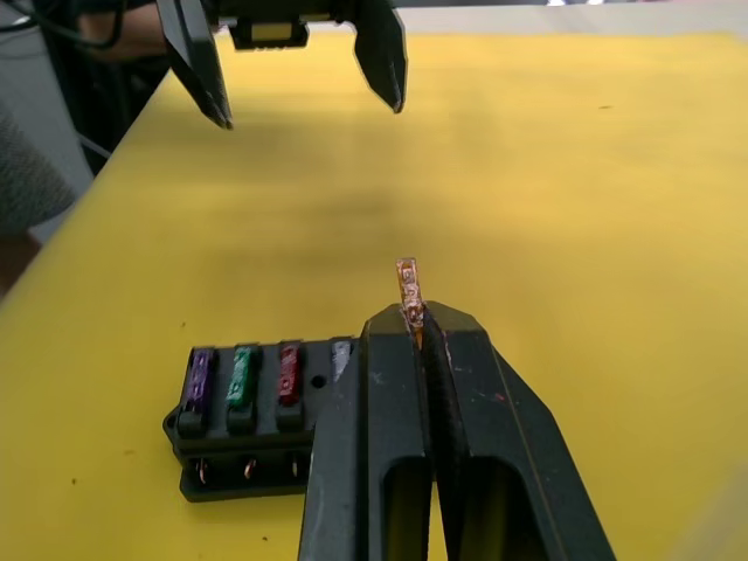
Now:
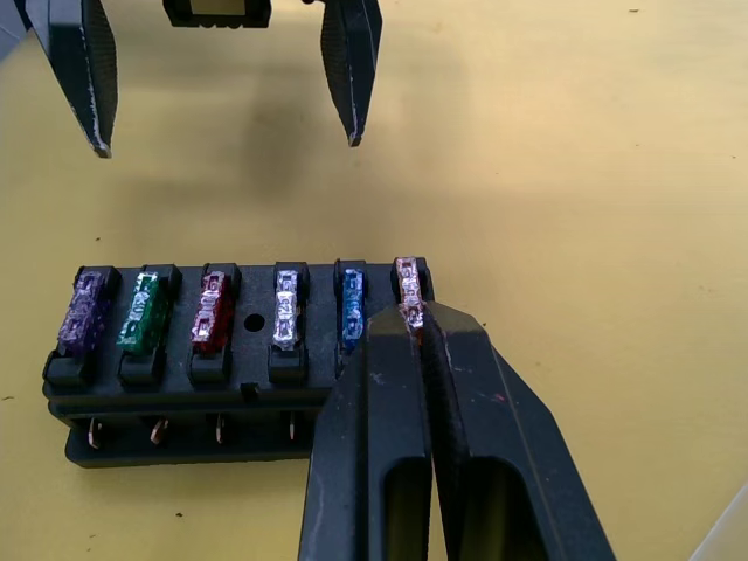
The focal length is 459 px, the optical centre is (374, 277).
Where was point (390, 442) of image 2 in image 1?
on the gripper
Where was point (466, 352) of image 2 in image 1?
on the gripper
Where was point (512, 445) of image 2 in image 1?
on the gripper
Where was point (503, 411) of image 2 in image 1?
on the gripper
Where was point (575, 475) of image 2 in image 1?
on the gripper
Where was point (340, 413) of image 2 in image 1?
on the gripper
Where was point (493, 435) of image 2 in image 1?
on the gripper
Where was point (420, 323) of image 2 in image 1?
on the gripper
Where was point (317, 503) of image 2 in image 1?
on the gripper
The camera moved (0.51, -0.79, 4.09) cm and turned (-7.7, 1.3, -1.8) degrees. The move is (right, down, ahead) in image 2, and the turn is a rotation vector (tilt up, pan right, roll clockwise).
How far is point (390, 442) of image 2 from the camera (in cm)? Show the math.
Same point in image 1: it moves with the camera, so can't triangulate
Depth ≈ 6.0 cm
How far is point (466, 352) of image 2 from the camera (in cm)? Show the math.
Same point in image 1: it moves with the camera, so can't triangulate
Depth ≈ 7.4 cm
